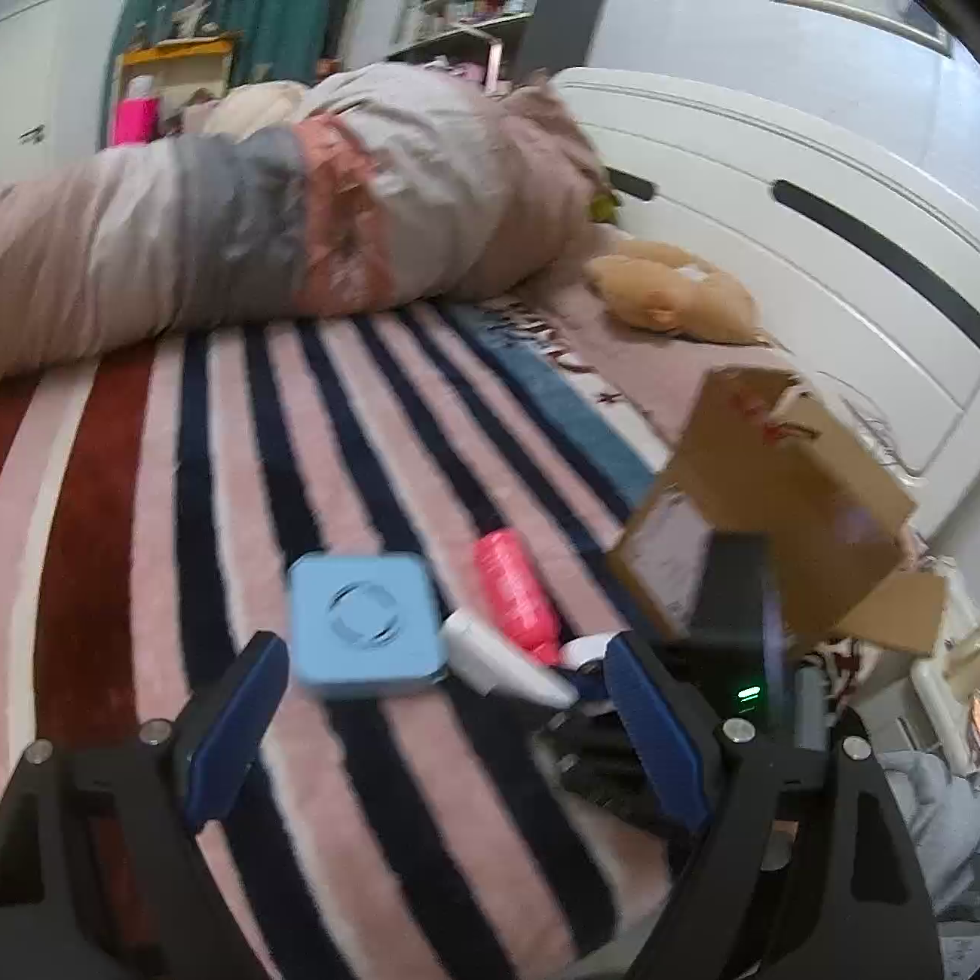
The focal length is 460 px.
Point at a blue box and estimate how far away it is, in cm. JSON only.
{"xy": [367, 621], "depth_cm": 24.1}
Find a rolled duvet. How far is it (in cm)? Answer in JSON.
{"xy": [222, 234], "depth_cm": 38.0}
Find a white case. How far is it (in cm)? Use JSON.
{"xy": [502, 666], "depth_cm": 24.1}
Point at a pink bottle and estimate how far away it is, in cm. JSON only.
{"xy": [514, 598], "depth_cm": 27.5}
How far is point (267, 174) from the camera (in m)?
0.379
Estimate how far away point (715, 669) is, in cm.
12.9
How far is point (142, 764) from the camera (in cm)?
6.0
